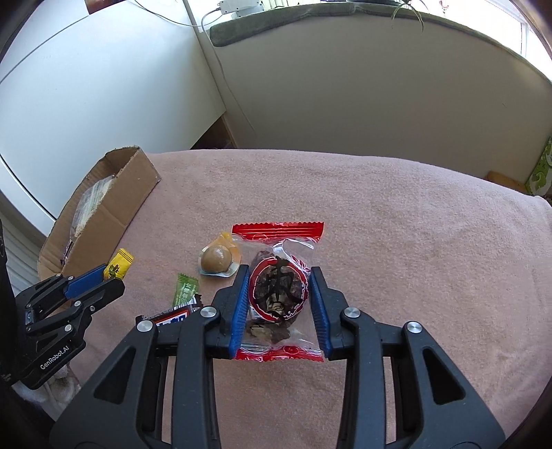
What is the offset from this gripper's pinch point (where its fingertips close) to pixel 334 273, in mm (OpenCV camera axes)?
(44, 7, 29)

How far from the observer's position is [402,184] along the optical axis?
0.187 metres

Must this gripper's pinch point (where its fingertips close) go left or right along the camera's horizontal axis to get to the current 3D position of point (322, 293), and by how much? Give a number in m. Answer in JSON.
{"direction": "right", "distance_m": 0.019}

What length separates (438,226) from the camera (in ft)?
0.500

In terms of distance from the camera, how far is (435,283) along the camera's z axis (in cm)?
12.9

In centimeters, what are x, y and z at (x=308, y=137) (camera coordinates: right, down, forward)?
(9.9, -25.5, 63.5)

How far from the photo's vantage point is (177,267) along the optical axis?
0.192 metres

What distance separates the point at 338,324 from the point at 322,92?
1.903ft

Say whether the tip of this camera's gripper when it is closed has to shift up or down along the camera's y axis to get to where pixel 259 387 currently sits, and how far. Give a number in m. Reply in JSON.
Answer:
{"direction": "down", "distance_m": 0.085}

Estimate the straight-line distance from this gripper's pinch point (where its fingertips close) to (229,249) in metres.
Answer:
0.069

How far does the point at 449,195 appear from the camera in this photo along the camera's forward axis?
0.540 ft

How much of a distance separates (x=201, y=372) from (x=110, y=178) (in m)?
0.357

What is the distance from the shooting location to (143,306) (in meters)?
0.172

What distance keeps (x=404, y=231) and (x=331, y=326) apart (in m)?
0.130

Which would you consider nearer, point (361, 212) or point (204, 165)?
point (361, 212)

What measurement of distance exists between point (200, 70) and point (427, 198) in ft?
2.237

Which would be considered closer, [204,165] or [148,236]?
[148,236]

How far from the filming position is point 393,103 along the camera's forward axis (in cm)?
43.7

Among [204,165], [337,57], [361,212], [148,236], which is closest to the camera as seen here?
[361,212]

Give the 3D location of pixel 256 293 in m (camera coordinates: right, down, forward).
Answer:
(-0.011, 0.038, 0.104)

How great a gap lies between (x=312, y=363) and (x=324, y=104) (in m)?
0.592

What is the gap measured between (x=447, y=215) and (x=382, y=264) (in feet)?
0.290

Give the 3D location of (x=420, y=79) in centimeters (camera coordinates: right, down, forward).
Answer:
(35.6, -34.3, 35.2)

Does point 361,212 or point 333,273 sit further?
point 361,212

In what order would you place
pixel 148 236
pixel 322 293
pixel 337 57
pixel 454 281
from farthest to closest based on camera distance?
pixel 337 57 > pixel 148 236 > pixel 454 281 > pixel 322 293

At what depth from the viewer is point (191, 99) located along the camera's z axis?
1.741 feet

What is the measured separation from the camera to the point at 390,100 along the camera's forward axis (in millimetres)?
436
